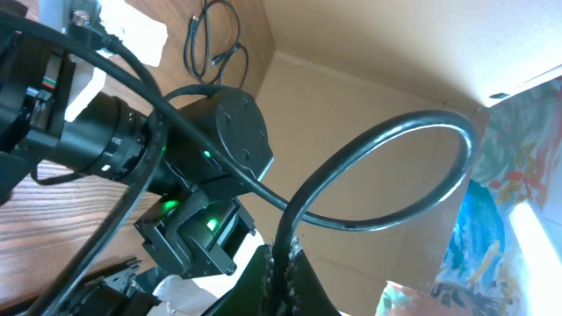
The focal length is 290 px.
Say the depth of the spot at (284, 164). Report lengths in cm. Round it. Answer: The camera is 101 cm from the spot at (284, 164).
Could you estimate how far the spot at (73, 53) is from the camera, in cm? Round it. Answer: Estimated at 13 cm.
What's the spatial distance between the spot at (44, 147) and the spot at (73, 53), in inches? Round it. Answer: Approximately 2 in.
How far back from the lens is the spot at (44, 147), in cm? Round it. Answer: 14 cm from the camera.
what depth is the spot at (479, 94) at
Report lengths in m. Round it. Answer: It's 0.86 m away.
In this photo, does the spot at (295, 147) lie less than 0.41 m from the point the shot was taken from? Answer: Nope
